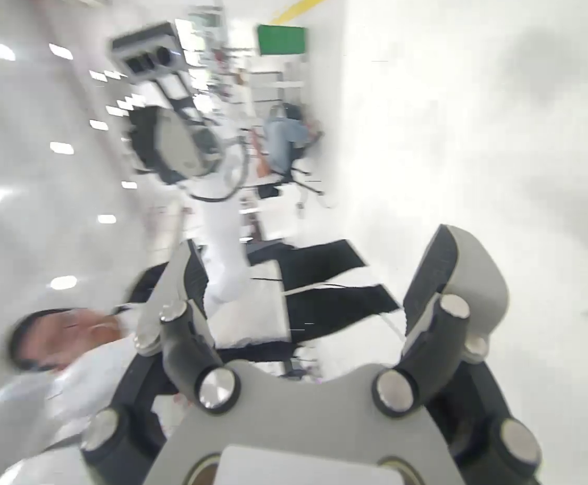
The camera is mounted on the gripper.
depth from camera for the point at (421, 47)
Looks like 10.1 inches.

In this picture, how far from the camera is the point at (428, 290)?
3.3 inches or so.

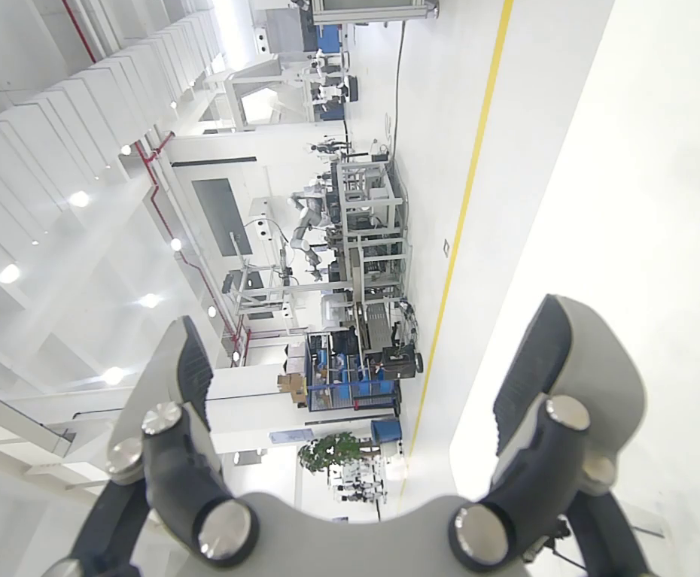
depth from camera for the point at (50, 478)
Looks like 198.7 inches.

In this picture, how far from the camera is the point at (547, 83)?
54.6 inches or so.

